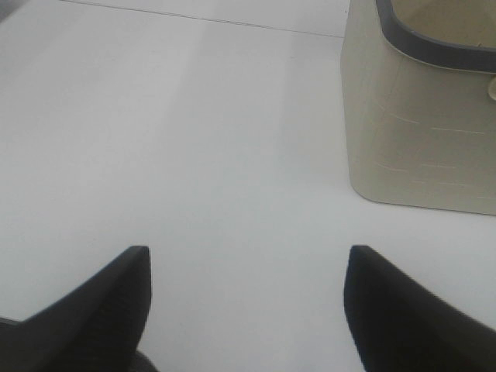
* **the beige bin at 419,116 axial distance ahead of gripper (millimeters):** 230
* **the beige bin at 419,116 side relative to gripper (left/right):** right
